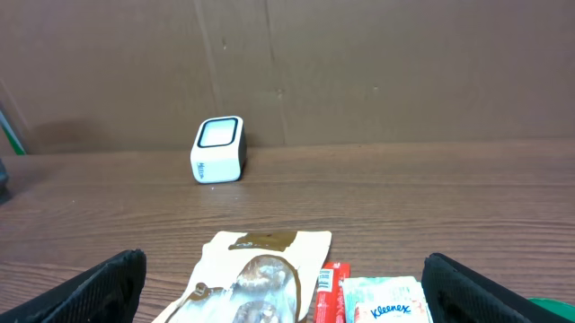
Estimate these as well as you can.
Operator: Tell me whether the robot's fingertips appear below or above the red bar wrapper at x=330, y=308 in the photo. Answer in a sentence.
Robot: In the photo, the robot's fingertips are above the red bar wrapper at x=330, y=308.
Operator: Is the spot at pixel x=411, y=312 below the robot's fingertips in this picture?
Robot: Yes.
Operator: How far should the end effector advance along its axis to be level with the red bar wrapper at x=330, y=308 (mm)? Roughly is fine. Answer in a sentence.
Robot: The red bar wrapper at x=330, y=308 is 117 millimeters ahead.
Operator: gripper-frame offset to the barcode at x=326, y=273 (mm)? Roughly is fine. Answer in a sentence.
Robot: Go 43 millimeters to the right, 166 millimeters down and 159 millimeters forward.
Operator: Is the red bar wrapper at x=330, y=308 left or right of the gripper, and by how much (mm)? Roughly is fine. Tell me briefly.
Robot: Estimate: 42 millimeters to the right.
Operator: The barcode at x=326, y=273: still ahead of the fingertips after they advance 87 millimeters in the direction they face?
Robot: Yes.
